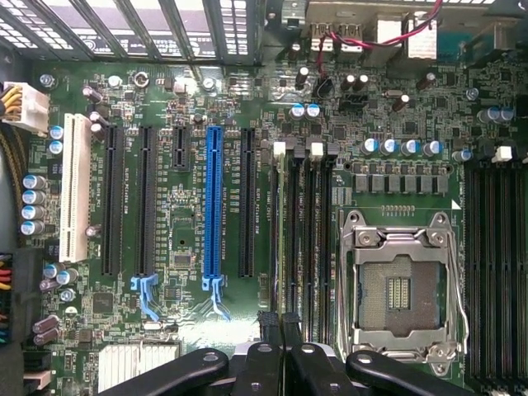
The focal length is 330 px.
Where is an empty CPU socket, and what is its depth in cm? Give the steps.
Location: (400, 285)
Opposite edges: (340, 284), (459, 288)
Size in the image = √((459 − 340)² + (288 − 284)²) = 119 px
Actual size ≈ 7.6 cm
Distance = focal length × actual size / size in the image = 330 × 7.6 / 119 = 21.1 cm
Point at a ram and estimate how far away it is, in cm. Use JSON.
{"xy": [280, 239], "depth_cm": 19.8}
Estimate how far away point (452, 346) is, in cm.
20.0
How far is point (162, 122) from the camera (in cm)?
20.3
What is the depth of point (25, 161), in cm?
19.6
